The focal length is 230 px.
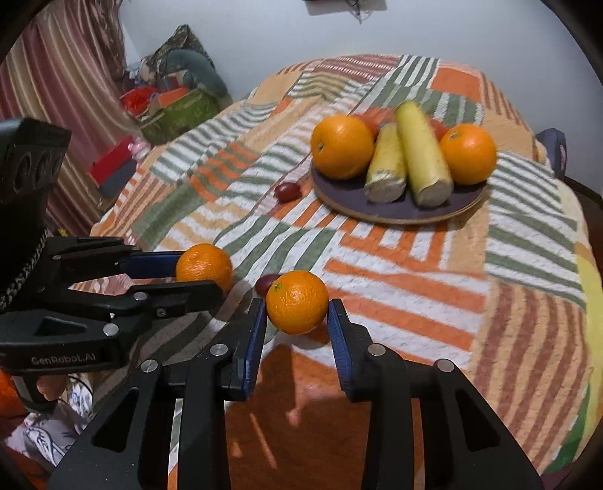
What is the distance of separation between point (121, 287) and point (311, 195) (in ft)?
0.76

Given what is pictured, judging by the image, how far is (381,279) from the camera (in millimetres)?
144

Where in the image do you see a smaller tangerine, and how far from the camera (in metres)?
[297,302], 0.108 metres

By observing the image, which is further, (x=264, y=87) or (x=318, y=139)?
(x=264, y=87)

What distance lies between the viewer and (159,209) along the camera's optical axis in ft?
0.86

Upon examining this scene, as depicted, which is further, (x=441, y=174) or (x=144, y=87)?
(x=144, y=87)

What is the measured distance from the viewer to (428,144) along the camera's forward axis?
0.527ft

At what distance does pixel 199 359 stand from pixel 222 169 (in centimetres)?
29.9

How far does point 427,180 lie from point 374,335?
0.12 metres

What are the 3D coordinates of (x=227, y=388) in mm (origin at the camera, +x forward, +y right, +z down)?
(63, -22, 44)

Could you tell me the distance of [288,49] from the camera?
0.98m

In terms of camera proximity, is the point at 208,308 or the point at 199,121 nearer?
the point at 208,308

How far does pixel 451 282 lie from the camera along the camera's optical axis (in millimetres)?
125

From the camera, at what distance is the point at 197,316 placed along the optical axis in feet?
0.53

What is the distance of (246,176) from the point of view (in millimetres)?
280

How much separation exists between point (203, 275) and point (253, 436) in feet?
0.33

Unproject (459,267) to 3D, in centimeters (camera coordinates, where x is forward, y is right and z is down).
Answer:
(14.3, 12.4, 1.3)

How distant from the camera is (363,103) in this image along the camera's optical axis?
0.34 meters
